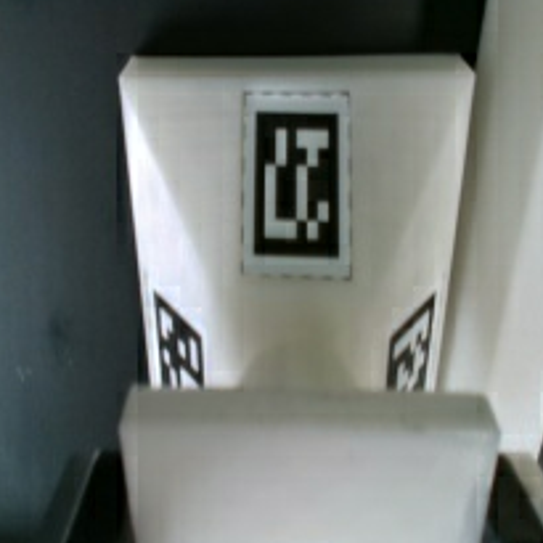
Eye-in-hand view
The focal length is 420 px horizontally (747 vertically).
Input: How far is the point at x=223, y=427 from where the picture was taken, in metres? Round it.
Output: 0.06 metres
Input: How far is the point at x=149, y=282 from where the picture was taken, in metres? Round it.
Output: 0.09 metres
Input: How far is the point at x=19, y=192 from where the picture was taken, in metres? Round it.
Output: 0.12 metres
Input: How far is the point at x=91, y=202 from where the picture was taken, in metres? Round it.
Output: 0.12 metres
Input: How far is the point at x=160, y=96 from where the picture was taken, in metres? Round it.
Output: 0.08 metres
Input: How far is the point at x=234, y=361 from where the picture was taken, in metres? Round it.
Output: 0.09 metres
